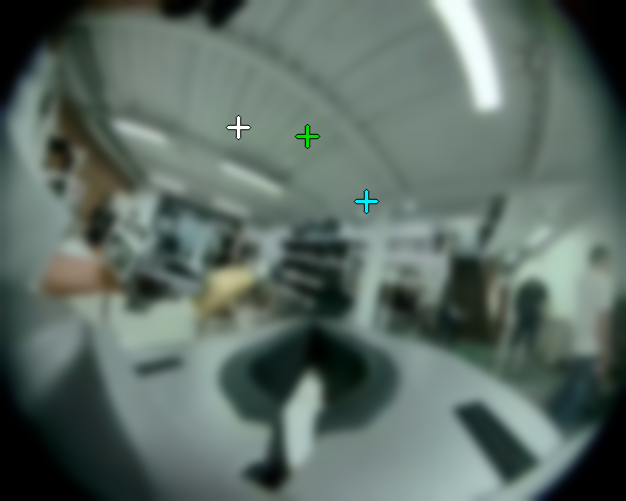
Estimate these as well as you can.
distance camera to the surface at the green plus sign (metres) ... 1.83
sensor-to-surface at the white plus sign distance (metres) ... 1.78
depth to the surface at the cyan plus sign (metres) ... 2.95
